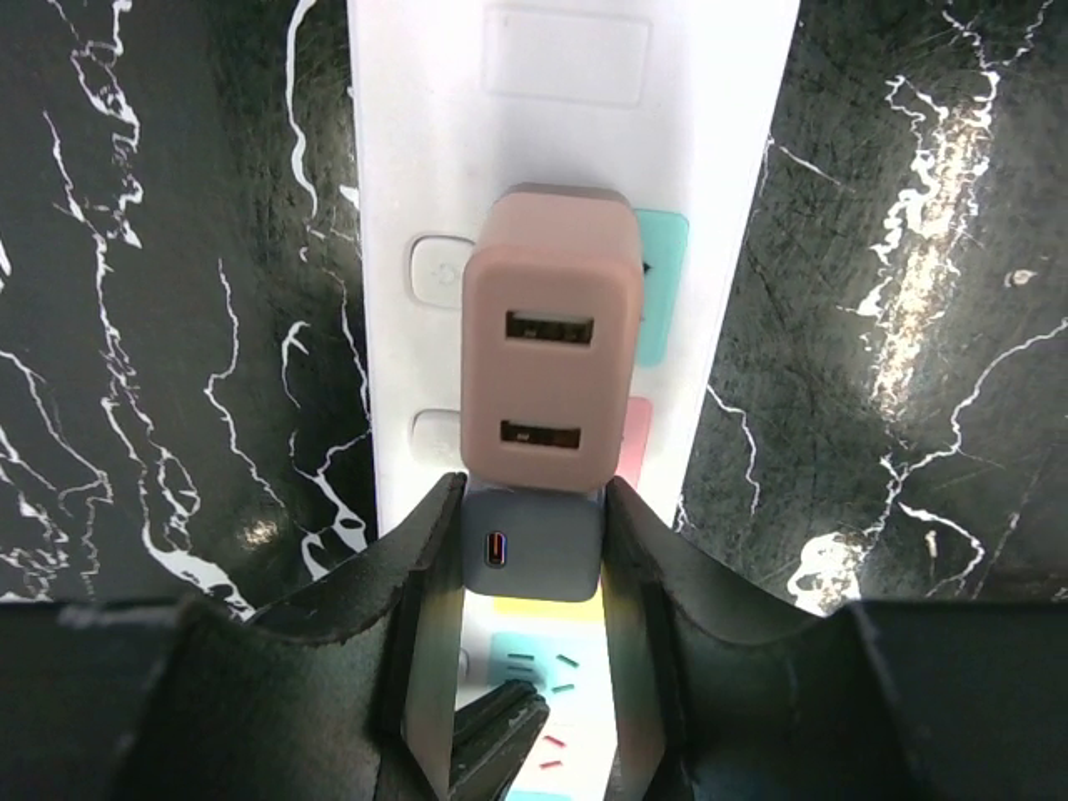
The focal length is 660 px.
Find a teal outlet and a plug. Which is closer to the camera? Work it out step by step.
Teal outlet: pixel (664, 229), depth: about 12.9 cm
Plug: pixel (554, 271), depth: about 10.1 cm
Compare the depths: 10.1 < 12.9
Answer: plug
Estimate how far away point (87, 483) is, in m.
0.210
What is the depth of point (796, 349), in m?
0.177
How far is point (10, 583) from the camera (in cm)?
23.5
